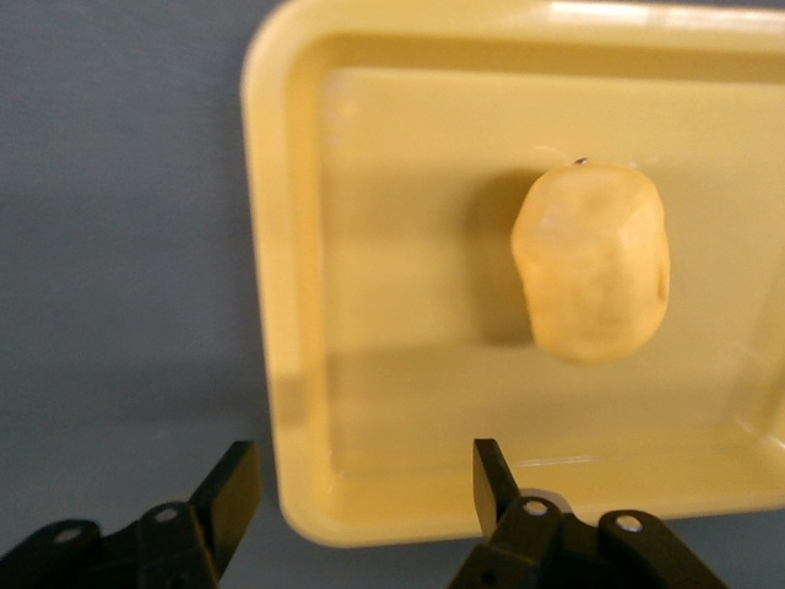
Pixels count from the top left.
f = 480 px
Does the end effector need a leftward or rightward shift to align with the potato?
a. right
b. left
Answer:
a.
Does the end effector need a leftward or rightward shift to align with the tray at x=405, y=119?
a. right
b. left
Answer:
a.
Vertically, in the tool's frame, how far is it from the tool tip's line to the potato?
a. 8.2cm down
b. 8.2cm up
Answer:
b.
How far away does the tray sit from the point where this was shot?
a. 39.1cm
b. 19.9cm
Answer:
b.
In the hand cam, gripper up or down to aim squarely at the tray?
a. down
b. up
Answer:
b.
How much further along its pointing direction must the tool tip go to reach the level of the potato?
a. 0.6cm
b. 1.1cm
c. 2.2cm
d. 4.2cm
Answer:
c.
